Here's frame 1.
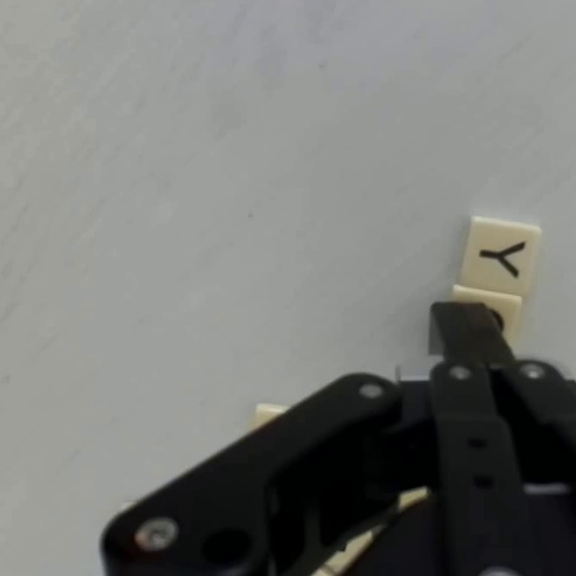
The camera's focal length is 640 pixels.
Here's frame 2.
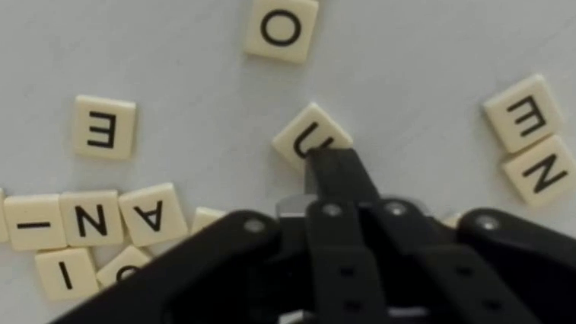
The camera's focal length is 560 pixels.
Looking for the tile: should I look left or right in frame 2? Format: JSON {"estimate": "right"}
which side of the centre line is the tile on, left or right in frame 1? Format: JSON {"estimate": "right"}
